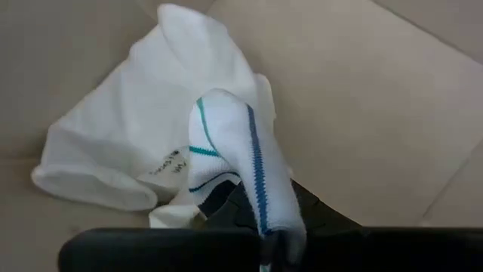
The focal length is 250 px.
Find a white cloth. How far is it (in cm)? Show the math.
Pixel: (115, 139)
Opposite edges: (90, 202), (234, 44)
Size in the image = sqrt((234 - 90)**2 + (202 - 44)**2) = 214 px
True size ~ 14.5 cm
Depth = focal length * true size / size in the image = 250 * 14.5 / 214 = 16.9 cm
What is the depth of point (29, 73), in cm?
12.9
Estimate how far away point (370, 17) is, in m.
0.222
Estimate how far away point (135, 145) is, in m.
0.185
